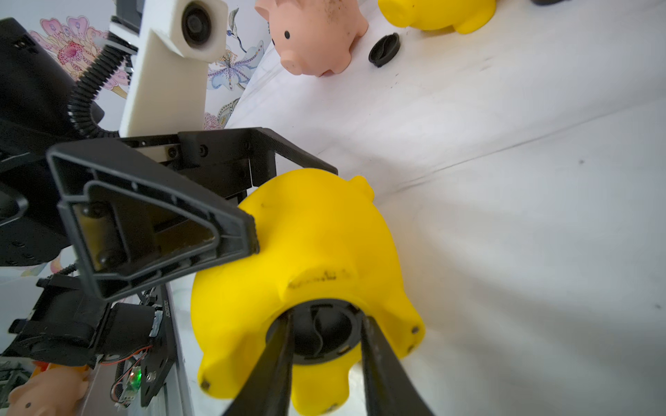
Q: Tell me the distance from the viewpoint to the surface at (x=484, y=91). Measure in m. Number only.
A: 0.159
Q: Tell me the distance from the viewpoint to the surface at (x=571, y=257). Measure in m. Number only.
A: 0.101
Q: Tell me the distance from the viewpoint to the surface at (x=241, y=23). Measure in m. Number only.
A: 0.650
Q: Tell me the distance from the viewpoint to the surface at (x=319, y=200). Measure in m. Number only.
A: 0.100
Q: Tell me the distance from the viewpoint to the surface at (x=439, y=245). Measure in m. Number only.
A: 0.140
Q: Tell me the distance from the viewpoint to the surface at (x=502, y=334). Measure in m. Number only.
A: 0.107
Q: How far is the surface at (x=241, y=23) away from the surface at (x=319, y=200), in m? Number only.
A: 0.752
